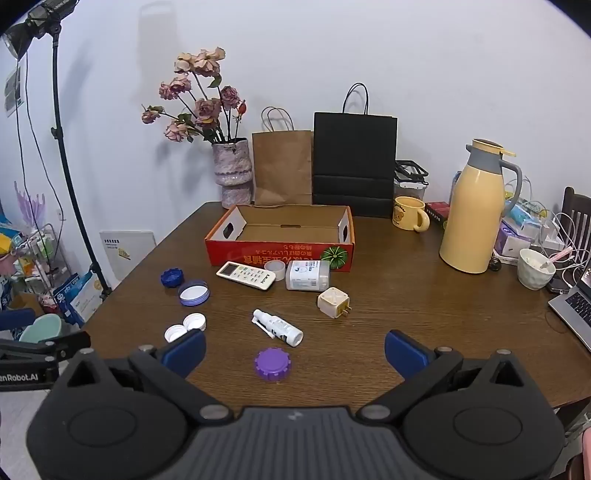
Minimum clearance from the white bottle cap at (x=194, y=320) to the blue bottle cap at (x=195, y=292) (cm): 4.5
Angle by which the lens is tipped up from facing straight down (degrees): 62
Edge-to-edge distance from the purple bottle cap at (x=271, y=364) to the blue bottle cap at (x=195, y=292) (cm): 18.6
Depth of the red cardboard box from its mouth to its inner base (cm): 6.9
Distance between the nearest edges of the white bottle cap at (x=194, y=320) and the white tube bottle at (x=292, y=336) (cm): 8.6
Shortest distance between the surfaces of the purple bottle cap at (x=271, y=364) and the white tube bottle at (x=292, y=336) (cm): 2.0
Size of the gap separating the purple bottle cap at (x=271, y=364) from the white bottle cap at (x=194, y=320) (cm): 12.1
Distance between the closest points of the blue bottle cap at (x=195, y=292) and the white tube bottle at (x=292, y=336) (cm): 11.7
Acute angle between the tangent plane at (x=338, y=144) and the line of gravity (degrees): 4
